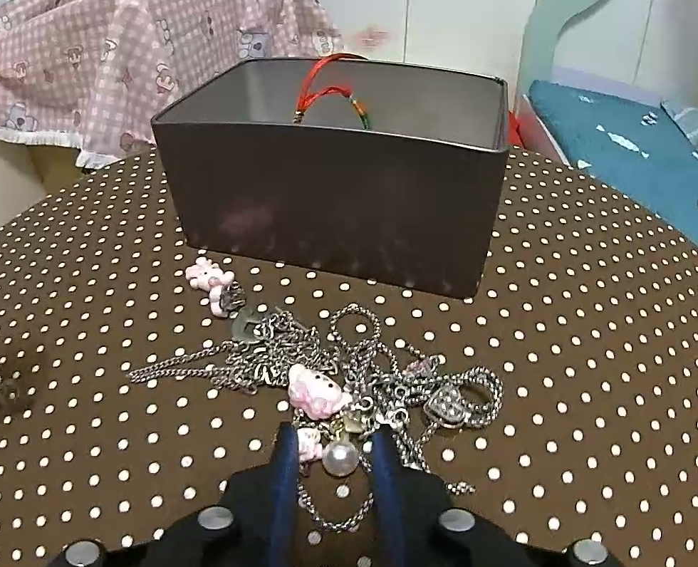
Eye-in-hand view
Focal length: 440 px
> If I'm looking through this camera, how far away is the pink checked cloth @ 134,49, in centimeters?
~58.5 cm
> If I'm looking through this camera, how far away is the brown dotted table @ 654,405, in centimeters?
~13.8 cm
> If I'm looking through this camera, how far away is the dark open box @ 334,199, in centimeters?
~16.5 cm
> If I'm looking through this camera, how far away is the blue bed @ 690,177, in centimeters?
~86.4 cm
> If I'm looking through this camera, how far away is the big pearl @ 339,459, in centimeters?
~12.1 cm
